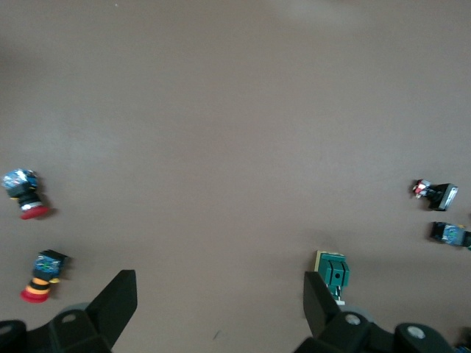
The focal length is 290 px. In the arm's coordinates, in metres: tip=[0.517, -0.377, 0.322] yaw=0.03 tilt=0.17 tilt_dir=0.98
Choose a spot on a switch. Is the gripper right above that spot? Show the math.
Switch: pixel (332, 271)
Spot straight below the gripper: (213, 224)
Error right in the picture ≈ 0.194 m
Error up in the picture ≈ -0.078 m
Picture right, in the arm's axes = (cos(yaw), sin(yaw)) = (cos(0.03), sin(0.03)) = (1.000, 0.030)
Picture up, in the arm's axes = (-sin(yaw), cos(yaw)) = (-0.030, 1.000)
Move = error right * picture right + error up * picture up = 0.194 * (1.000, 0.030) + (-0.078) * (-0.030, 1.000) = (0.196, -0.072) m
Goal = tip + move = (0.517, -0.377) + (0.196, -0.072) = (0.713, -0.449) m
Distance to move = sqrt(0.196^2 + (-0.072)^2) = 0.209 m
Lined up (within 0.02 m)? 0.209 >= 0.02, so no
